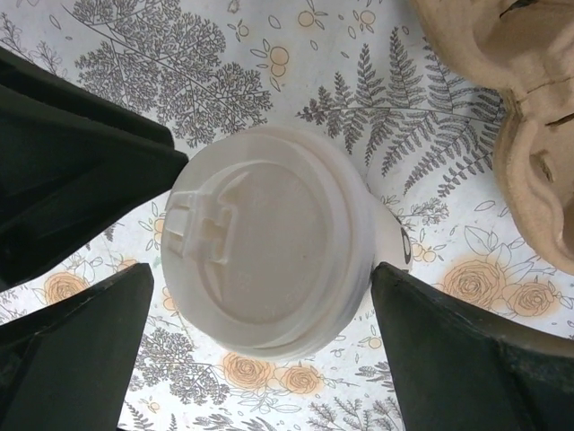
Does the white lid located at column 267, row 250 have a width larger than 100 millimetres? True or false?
false
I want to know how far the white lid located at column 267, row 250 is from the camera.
Roughly 5.3 inches from the viewpoint.
